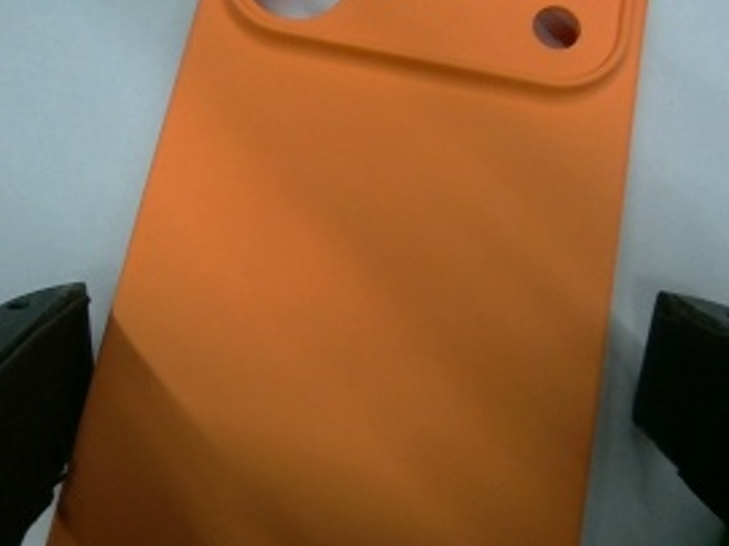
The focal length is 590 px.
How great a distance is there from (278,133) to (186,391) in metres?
0.043

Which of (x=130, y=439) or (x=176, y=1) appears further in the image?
(x=176, y=1)

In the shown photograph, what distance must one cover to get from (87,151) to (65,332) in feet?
0.142

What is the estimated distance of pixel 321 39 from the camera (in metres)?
0.094

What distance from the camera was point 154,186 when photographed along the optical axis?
3.56 inches

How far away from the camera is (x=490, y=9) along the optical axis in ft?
0.318

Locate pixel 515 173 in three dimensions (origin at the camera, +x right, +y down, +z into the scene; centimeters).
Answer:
(2.3, -1.6, 9.4)

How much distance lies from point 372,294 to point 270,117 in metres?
0.033

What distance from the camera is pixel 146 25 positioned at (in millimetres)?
107

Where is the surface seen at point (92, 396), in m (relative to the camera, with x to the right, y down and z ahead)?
(-0.036, 0.016, 0.074)

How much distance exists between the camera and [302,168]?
0.302 feet

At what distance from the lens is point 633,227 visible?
0.107m

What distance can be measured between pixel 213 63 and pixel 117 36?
28 millimetres

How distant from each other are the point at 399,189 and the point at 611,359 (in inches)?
1.73

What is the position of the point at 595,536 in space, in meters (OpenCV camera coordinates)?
(0.037, 0.042, 0.098)

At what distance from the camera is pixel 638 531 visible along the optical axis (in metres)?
0.099

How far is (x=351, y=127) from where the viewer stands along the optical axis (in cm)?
9.4

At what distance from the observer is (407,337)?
89mm

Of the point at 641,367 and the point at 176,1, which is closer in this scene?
the point at 641,367

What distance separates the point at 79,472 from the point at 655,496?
0.291 ft
